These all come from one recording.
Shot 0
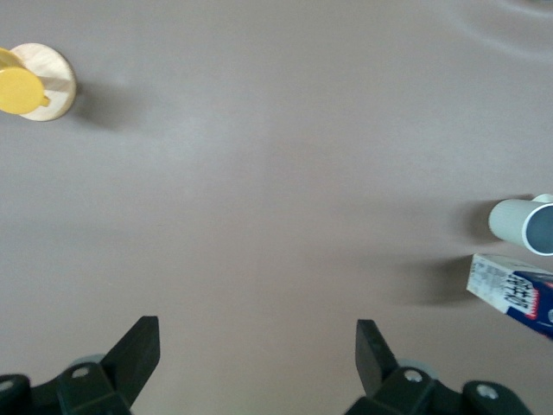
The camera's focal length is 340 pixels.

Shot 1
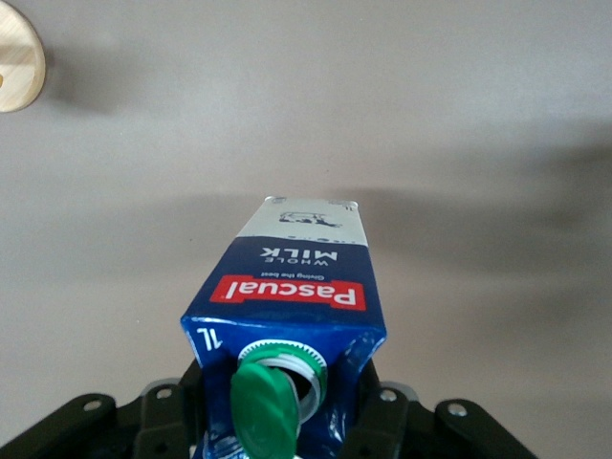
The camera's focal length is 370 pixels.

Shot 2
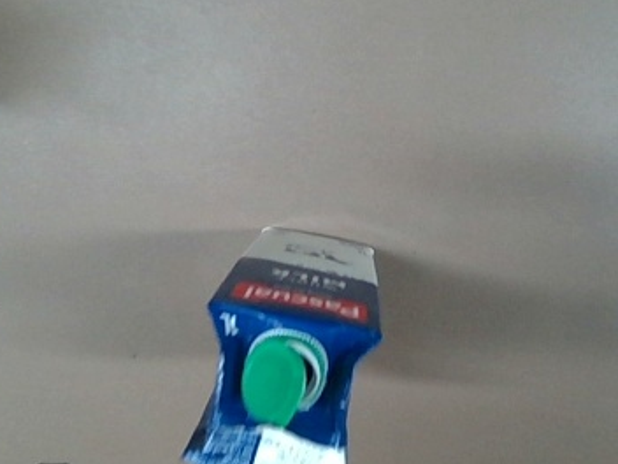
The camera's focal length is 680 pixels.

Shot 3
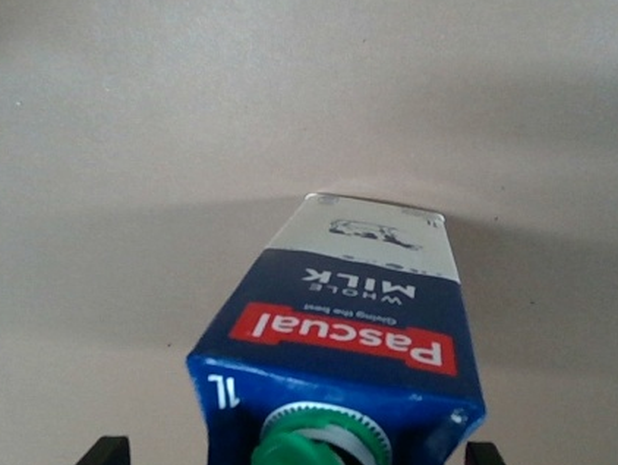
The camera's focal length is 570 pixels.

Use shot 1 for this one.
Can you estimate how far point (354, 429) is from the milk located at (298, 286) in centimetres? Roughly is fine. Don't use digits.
seven centimetres
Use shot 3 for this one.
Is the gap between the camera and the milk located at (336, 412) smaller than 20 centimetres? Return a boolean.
true
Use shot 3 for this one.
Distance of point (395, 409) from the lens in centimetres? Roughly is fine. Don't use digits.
thirteen centimetres
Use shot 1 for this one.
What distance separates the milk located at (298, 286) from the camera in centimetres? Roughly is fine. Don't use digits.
fifteen centimetres
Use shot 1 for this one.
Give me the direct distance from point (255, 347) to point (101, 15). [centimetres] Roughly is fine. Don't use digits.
forty-nine centimetres
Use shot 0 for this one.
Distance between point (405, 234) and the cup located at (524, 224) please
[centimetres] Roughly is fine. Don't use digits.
eighteen centimetres
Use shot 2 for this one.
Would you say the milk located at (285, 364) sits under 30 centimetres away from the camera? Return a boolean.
true
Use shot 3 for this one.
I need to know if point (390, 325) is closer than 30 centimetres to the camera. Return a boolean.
true
